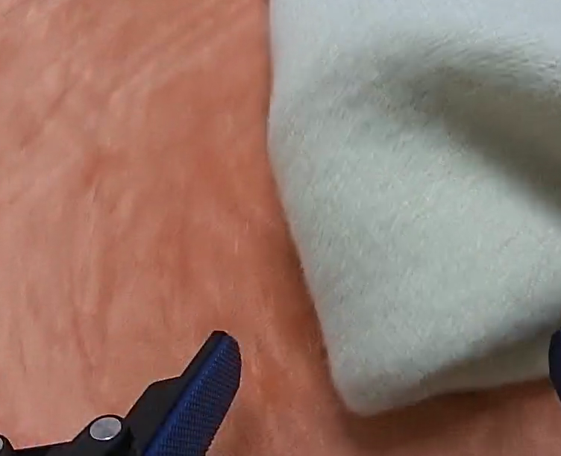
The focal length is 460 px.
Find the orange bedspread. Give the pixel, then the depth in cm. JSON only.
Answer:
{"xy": [57, 93], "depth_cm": 25.5}

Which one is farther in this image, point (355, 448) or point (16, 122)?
point (16, 122)

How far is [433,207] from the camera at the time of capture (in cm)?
12.0

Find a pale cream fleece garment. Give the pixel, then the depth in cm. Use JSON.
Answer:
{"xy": [489, 138], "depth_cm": 11.8}

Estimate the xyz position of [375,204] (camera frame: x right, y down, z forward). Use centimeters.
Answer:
(2.6, -0.7, 12.4)

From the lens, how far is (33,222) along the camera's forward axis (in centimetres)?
21.0

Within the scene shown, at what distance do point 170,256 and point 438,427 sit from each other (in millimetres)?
122

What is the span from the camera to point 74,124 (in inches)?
9.33

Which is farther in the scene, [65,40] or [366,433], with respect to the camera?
[65,40]

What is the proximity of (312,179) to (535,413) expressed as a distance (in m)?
0.12

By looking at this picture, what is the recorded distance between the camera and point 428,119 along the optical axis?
12.4 cm

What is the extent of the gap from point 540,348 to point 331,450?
0.08m

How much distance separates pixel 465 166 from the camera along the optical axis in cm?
12.2

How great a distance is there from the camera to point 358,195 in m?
0.13

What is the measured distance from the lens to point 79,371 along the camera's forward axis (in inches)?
6.68

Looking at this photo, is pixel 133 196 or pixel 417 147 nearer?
pixel 417 147

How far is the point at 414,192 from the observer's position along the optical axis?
122 mm

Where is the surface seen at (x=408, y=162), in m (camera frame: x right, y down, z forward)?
(0.035, -0.018, 0.125)

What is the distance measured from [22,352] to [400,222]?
175 millimetres
